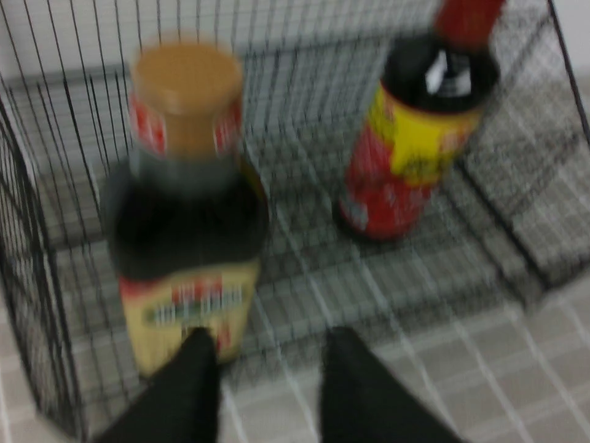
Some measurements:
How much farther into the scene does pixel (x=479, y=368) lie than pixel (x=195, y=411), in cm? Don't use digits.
Thirty-six centimetres
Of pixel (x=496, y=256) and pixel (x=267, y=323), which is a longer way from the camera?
Pixel (x=496, y=256)
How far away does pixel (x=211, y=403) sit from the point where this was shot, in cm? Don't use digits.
Ten centimetres
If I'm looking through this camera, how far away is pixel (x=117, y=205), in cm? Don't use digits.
Twenty-four centimetres
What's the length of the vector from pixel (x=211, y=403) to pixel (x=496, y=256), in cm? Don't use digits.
Forty-seven centimetres
